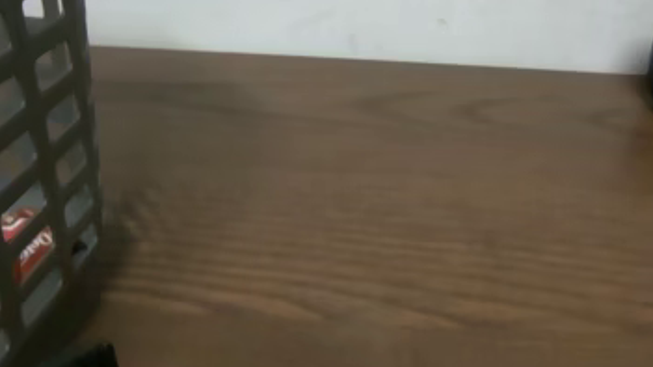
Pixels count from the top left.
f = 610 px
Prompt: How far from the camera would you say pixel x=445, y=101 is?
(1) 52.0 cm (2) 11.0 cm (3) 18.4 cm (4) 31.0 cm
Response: 1

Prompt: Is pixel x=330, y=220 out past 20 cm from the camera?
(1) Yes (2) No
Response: 1

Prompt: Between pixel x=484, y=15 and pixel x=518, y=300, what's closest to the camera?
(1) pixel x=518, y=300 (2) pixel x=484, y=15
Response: 1

